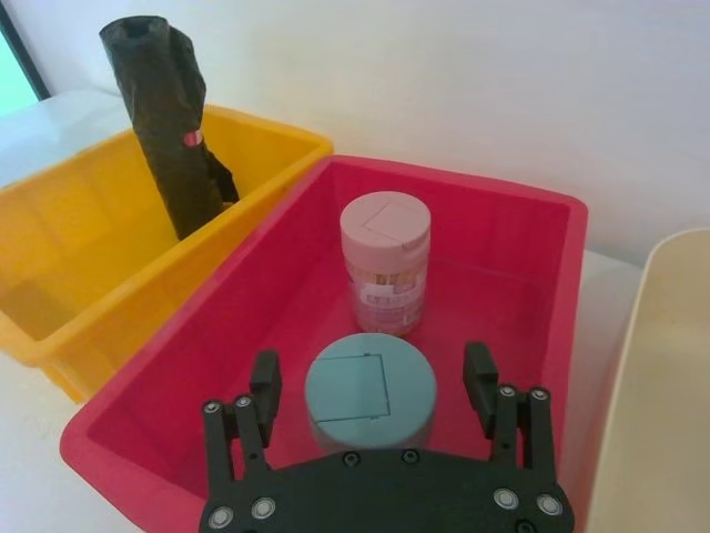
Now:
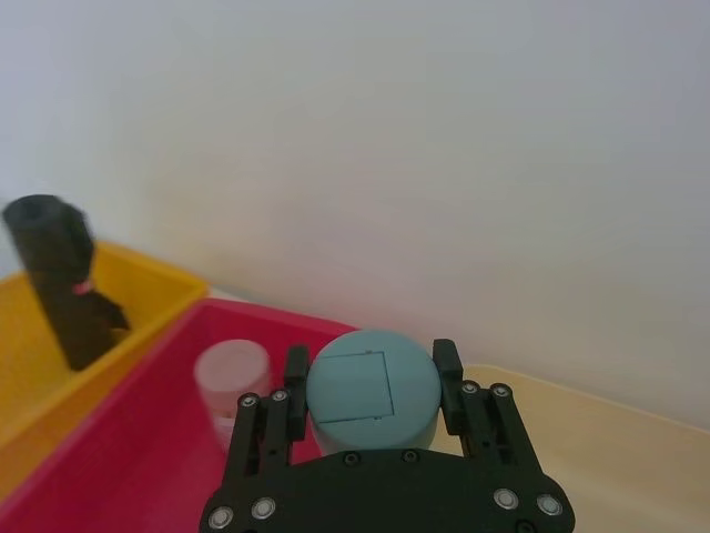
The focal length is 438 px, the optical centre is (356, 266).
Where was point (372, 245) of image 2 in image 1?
[548, 85]
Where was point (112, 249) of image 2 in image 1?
[217, 109]
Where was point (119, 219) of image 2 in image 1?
[218, 89]
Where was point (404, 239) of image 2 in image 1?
[602, 68]
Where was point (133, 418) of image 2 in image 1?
[258, 284]
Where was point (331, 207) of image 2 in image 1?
[495, 32]
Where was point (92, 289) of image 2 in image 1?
[202, 144]
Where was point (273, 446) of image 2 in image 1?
on the gripper
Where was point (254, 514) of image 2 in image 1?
on the gripper
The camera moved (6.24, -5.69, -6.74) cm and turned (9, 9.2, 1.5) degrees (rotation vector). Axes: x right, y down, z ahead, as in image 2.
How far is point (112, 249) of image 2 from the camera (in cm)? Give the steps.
Same point in image 1: (217, 109)
Lens distortion: small
Corrected for the turn = (217, 109) rotated by (-9, -9.2, -1.5) degrees = (139, 180)
Shift in y = 180 − 249 = -69 px
Pixels from centre = 180 − 266 = -86 px
Depth = (focal length × move down − pixels from centre × move ahead) ÷ shift = (438 × (-5.69) − (-86) × (-6.74)) ÷ (-69) = (-2492.22 − 579.64) ÷ (-69) = -3071.86 ÷ (-69) = 44.5 cm
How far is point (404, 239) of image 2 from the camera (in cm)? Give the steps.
Same point in image 1: (602, 68)
Lens distortion: small
Corrected for the turn = (602, 68) rotated by (-9, -9.2, -1.5) degrees = (503, 152)
Shift in x = 503 − 404 = 99 px
Pixels from centre = 503 − 356 = 147 px
Depth = (focal length × move right − pixels from centre × move ahead) ÷ shift = (438 × 6.24 − 147 × (-6.74)) ÷ 99 = (2733.12 − (-990.78)) ÷ 99 = 3723.9 ÷ 99 = 37.6 cm
